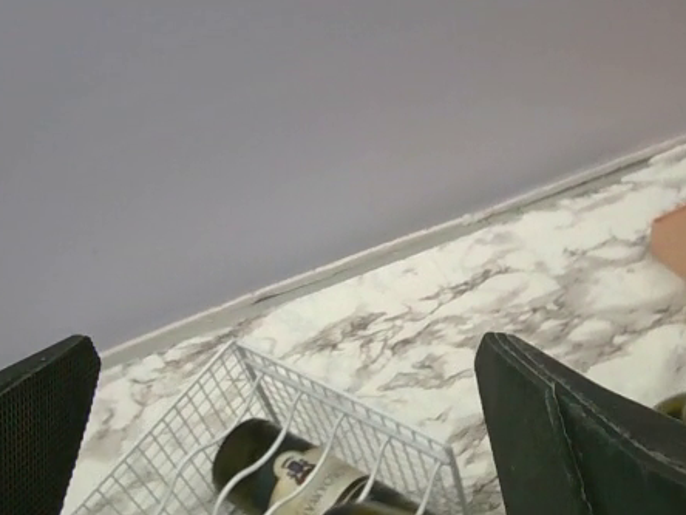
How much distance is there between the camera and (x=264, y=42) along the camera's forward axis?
2.058 ft

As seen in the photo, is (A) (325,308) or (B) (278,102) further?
(A) (325,308)

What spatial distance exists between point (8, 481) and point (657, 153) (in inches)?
33.30

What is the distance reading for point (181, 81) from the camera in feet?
2.06

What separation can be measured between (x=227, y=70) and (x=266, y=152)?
0.319 ft

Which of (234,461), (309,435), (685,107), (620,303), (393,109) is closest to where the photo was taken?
(234,461)

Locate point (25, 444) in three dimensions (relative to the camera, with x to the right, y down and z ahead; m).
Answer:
(-0.053, 0.031, 0.110)

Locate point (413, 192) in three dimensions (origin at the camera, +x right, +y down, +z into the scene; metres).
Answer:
(0.080, -0.075, 0.780)

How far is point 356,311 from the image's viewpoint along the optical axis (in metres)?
0.73

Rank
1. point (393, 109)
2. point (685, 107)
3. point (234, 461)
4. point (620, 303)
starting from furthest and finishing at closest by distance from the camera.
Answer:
point (685, 107) → point (393, 109) → point (620, 303) → point (234, 461)

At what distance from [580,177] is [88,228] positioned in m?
0.57

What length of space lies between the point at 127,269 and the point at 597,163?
57.1 centimetres

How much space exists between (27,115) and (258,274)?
0.31m

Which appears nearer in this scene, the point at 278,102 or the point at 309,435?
the point at 309,435

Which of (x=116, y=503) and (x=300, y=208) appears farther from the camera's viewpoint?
(x=300, y=208)

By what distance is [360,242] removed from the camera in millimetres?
803

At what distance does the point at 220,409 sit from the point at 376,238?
273mm

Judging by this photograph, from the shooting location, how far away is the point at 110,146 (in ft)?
2.12

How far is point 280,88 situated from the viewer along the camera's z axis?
25.99 inches

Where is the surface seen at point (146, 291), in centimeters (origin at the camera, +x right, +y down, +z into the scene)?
(-22.6, 3.9, 75.8)

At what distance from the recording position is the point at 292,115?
0.68m

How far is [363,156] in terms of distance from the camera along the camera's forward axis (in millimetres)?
733

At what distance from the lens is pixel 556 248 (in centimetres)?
73.8
